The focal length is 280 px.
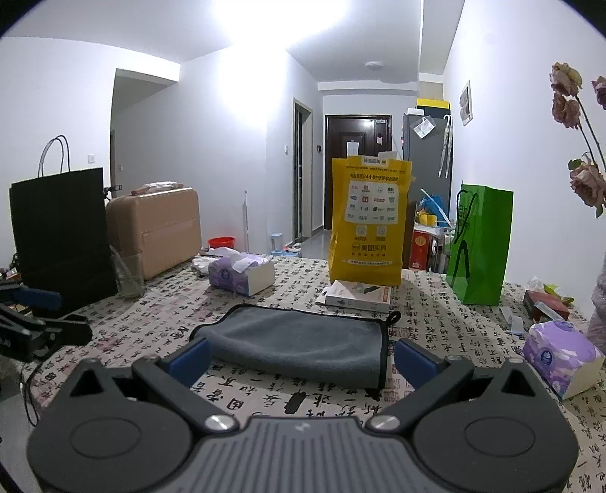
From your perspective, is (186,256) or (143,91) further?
(143,91)

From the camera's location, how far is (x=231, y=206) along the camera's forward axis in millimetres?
3136

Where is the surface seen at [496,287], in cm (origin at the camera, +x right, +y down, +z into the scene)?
(44.2, 3.1, 53.9)

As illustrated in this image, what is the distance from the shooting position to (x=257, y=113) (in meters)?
2.728

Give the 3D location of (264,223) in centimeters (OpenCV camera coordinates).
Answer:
(-44.5, -55.9, 309.7)

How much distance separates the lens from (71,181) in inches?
17.59

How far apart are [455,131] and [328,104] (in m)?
2.812

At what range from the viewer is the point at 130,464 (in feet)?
0.119

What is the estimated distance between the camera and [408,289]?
66.2 cm

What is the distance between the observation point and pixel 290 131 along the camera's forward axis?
3.387 meters

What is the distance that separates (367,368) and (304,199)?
4.215 metres

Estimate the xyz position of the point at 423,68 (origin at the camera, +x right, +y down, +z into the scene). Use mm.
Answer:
(1550, -2679, 2703)

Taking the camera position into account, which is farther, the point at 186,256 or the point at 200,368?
the point at 186,256

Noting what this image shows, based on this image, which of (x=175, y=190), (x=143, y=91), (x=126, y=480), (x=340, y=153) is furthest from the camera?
(x=340, y=153)

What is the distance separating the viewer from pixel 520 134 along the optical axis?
896 millimetres

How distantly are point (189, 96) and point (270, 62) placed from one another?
1.129 m

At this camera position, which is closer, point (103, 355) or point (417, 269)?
point (103, 355)

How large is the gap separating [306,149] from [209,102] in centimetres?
177.7

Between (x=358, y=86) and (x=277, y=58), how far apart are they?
181.6 cm

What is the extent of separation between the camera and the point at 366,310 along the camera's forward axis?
0.557 meters

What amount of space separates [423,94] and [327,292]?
3734 millimetres

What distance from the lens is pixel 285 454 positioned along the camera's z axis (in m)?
0.046

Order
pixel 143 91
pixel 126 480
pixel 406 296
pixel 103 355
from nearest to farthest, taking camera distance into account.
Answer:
pixel 126 480
pixel 103 355
pixel 406 296
pixel 143 91
